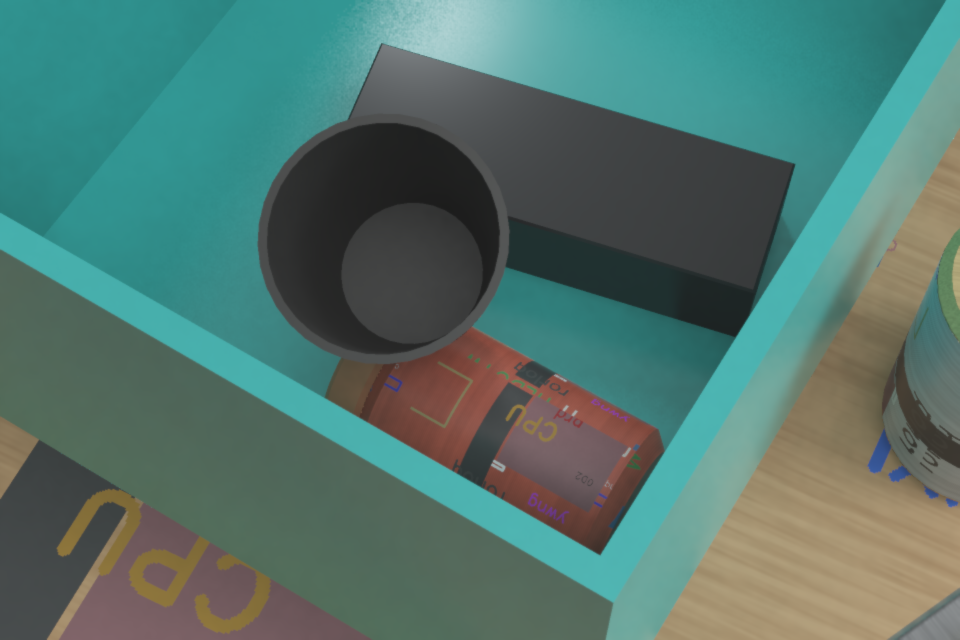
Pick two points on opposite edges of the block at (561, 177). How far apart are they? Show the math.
Physical size: about 7.1 cm
Opposite edges: (533, 274), (583, 102)
Size in the image = sqrt((583 - 533)^2 + (274 - 102)^2) = 179 px
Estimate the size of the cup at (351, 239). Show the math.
Physical size: about 8.0 cm
Opposite edges: (258, 239), (508, 239)
Size in the image = 508 - 258 = 250 px
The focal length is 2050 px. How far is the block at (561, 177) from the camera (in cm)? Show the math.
Depth = focal length * physical size / size in the image = 2050 * 7.1 / 179 = 81.3 cm
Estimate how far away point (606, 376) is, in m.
0.795
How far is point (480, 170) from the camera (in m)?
0.652
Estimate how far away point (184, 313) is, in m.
0.805
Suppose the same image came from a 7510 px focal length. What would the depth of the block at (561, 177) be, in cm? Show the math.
Depth = focal length * physical size / size in the image = 7510 * 7.1 / 179 = 297.9 cm
